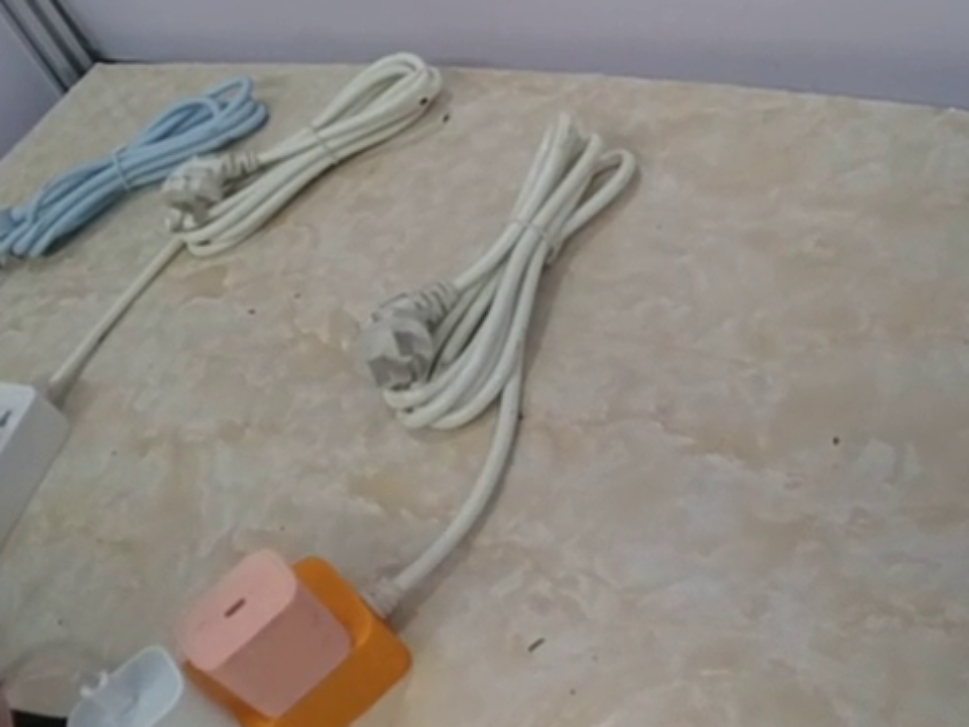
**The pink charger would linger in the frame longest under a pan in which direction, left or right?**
left

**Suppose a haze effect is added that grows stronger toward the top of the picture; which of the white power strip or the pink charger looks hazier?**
the white power strip

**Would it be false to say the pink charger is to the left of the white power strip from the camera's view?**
yes

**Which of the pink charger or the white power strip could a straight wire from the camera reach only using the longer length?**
the white power strip

